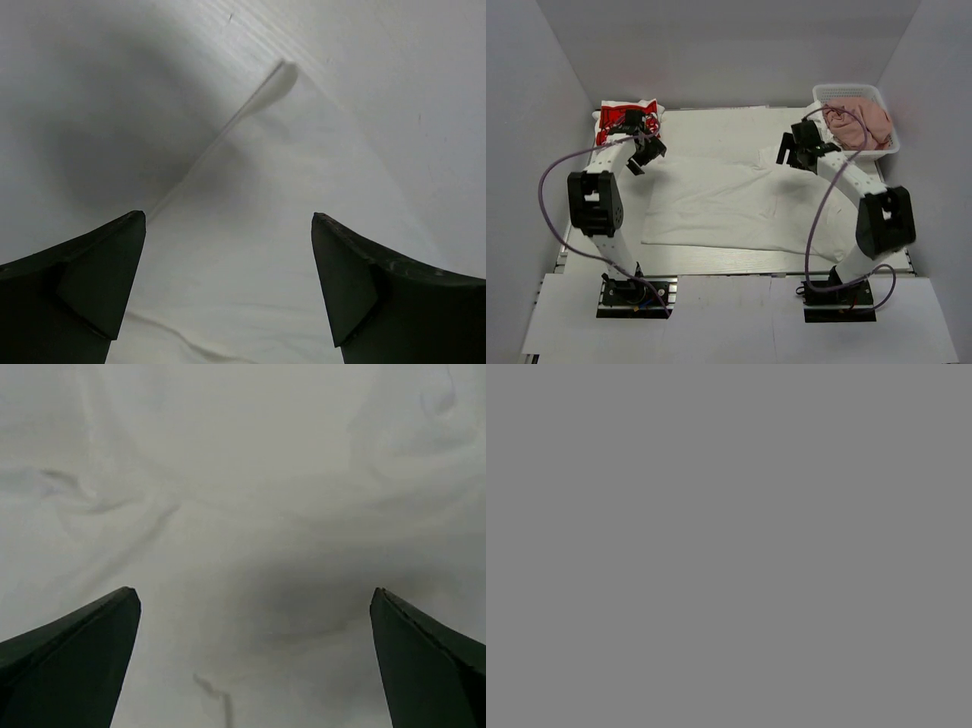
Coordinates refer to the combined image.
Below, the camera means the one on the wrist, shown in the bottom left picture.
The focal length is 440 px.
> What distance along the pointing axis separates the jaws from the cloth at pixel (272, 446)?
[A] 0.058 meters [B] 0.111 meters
B
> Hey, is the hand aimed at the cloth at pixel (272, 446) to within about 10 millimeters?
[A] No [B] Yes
A
